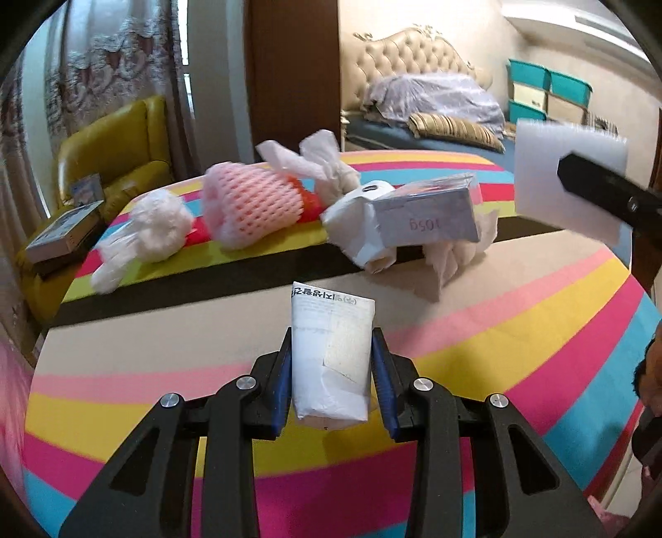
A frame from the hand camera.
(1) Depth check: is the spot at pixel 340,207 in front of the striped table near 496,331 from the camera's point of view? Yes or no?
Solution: no
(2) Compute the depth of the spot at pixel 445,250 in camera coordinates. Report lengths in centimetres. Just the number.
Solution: 17.1
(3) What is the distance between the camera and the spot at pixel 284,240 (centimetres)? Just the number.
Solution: 23.0
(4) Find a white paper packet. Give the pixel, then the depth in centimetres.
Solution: 331,323, 11.0 cm
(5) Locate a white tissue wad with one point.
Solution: 152,231
